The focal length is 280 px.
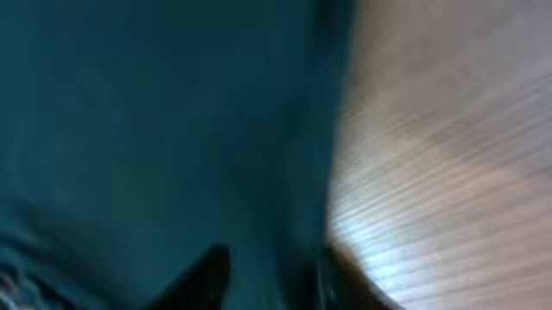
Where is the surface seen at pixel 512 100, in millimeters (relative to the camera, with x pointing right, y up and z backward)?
(95, 21, -110)

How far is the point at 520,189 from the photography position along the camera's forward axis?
12.0 centimetres

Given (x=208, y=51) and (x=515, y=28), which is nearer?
(x=515, y=28)

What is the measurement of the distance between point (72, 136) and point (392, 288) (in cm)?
23.9

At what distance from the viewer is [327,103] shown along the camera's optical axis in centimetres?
13.8

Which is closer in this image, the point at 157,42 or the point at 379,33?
the point at 379,33

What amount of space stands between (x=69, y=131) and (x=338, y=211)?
0.198 m

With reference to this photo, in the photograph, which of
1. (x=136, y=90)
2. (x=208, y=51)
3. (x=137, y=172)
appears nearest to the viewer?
(x=208, y=51)

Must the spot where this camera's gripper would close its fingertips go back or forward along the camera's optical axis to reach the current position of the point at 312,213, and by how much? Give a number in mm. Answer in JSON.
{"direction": "forward", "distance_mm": 69}

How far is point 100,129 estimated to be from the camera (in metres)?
0.195

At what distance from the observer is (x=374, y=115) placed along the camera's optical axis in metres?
0.134

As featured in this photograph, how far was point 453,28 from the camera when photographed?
0.362 feet

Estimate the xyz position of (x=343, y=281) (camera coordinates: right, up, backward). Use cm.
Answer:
(1.7, -3.1, -6.7)

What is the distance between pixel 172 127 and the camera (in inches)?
6.95

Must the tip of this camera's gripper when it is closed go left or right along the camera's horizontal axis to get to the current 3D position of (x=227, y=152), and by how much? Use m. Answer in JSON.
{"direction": "left", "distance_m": 0.028}

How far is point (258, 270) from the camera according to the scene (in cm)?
18.5

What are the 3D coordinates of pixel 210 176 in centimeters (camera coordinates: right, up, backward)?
(-4.0, -1.4, -17.8)

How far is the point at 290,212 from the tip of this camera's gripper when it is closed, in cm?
7.3

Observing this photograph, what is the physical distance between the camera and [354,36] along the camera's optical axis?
125 millimetres

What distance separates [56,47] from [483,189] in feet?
0.854

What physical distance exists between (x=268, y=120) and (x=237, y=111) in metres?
0.019

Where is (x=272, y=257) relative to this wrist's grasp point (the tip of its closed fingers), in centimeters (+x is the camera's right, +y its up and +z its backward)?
(-0.1, -3.2, -8.5)

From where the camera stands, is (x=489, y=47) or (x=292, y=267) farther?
(x=292, y=267)

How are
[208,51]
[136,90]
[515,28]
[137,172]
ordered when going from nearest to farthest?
[515,28] < [208,51] < [136,90] < [137,172]

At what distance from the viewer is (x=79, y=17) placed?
6.73 inches

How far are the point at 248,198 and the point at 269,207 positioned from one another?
1.4 cm

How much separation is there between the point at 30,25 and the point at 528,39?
0.897ft
